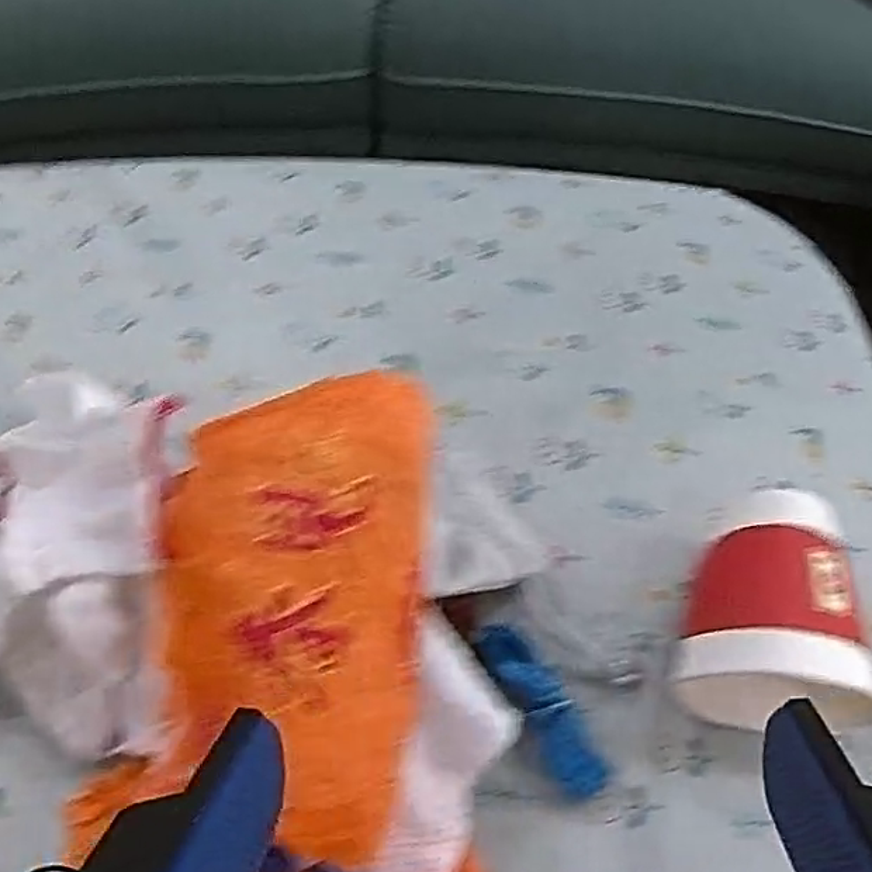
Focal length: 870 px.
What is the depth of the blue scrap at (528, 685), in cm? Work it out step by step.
Actual span ≈ 7.1 cm
Opposite edges: (493, 622), (593, 798)
Span in pixels = sqrt((593 - 493)^2 + (798 - 622)^2) = 202 px
Depth = focal length * actual span / span in pixels = 870 * 7.1 / 202 = 30.6 cm
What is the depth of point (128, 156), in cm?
79.6
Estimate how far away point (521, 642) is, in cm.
30.3
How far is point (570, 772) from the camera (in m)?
0.276
